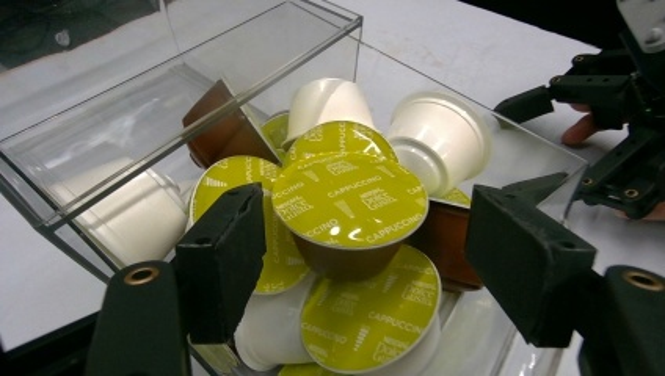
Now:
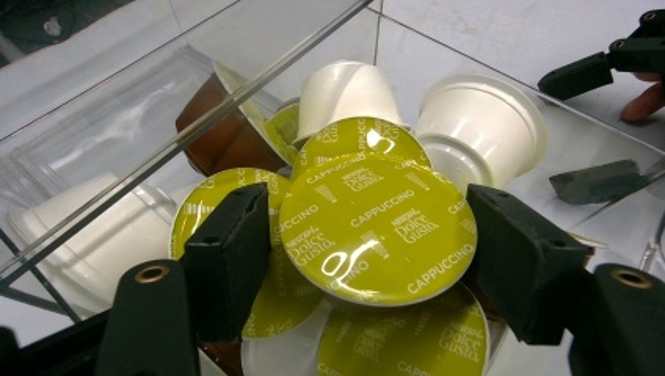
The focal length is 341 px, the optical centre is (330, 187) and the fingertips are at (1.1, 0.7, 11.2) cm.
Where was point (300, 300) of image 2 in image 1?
[289, 268]
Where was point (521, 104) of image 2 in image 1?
[472, 117]
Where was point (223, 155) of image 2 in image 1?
[222, 150]
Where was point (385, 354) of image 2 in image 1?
[358, 309]
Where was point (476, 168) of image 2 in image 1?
[435, 166]
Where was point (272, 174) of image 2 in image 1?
[267, 164]
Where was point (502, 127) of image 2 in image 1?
[457, 135]
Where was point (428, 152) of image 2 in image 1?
[397, 152]
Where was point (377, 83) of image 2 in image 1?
[356, 96]
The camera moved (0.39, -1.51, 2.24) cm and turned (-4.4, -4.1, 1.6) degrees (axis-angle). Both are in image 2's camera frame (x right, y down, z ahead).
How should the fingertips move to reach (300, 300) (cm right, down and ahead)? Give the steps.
Match in image 1: (289, 268)
Lens distortion: small
Corrected for the turn = (289, 268) rotated by (4.4, 4.1, -1.6) degrees = (316, 241)
Parallax in y = 241 - 300 = -59 px
Pixels from centre = 241 - 187 = 54 px
Depth = (focal length * move down - pixels from centre * move ahead) / parallax = (341 * (-1.51) - 54 * 2.24) / (-59) = (-514.91 - 120.96) / (-59) = -635.87 / (-59) = 10.8 cm
Right of the camera = (x - centre x) * depth / focal length = (300 - 330) * 10.8 / 341 = -1.0 cm
Down from the camera = (y - centre y) * depth / focal length = (300 - 187) * 10.8 / 341 = 3.6 cm
From the fingertips = (right, down, depth) - fingertips = (-1.0, 3.6, 10.8) - (1.1, 0.7, 11.2) = (-2.1, 2.9, -0.4) cm
Is that point where the fingertips would close? no
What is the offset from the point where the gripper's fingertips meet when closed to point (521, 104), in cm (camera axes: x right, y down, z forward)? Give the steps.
Match in image 1: (472, 117)
Lens distortion: small
Corrected for the turn = (472, 117) rotated by (4.4, 4.1, -1.6) degrees = (502, 82)
Parallax in y = 82 - 104 = -22 px
Pixels from centre = 82 - 187 = -105 px
Depth = (focal length * move down - pixels from centre * move ahead) / parallax = (341 * (-1.51) - (-105) * 2.24) / (-22) = (-514.91 - (-235.2)) / (-22) = -279.71 / (-22) = 12.7 cm
Right of the camera = (x - centre x) * depth / focal length = (521 - 330) * 12.7 / 341 = 7.1 cm
Down from the camera = (y - centre y) * depth / focal length = (104 - 187) * 12.7 / 341 = -3.1 cm
From the fingertips = (right, down, depth) - fingertips = (7.1, -3.1, 12.7) - (1.1, 0.7, 11.2) = (6.0, -3.8, 1.5) cm
Is that point where the fingertips would close? no
